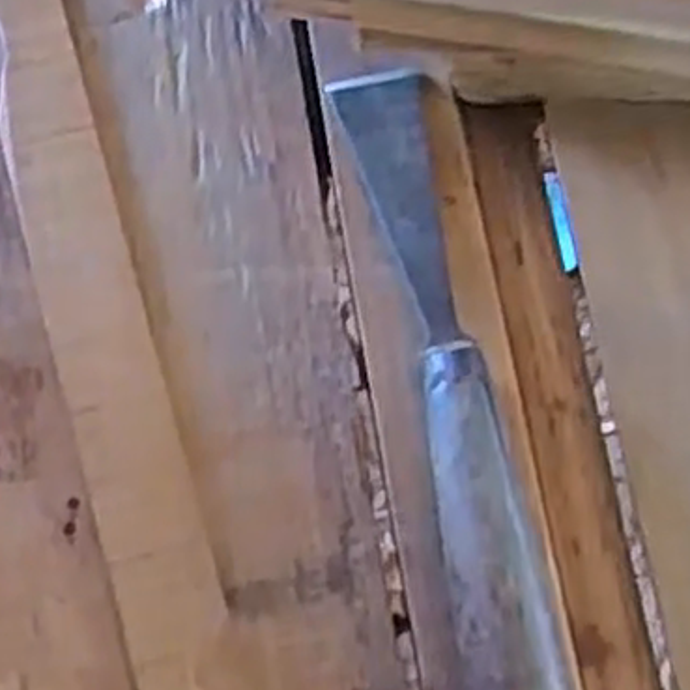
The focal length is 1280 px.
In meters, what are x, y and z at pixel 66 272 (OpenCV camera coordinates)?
(-0.108, -0.028, 0.489)

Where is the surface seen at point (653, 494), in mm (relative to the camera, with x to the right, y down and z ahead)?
(113, 55, 481)

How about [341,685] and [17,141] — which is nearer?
[341,685]

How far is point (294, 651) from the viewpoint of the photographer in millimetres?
454

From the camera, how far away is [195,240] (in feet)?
1.617

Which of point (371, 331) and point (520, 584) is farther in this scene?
point (371, 331)

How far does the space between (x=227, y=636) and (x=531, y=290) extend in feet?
0.580

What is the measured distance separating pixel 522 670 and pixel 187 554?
12.4 centimetres

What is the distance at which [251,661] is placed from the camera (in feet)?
1.481

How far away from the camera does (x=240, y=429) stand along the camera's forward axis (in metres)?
0.472

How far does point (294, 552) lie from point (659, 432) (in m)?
0.142

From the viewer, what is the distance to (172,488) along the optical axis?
466mm

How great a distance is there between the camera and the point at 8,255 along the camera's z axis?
492mm

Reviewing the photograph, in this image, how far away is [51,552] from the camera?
18.11 inches

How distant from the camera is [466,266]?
499mm

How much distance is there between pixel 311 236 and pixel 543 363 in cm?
10.2

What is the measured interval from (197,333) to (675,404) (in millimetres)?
180

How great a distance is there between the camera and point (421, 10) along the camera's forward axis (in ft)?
1.468

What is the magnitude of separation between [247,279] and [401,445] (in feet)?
0.282

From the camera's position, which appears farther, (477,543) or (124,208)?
(124,208)

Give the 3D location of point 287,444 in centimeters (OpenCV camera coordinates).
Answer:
(-2.2, 3.6, 47.2)
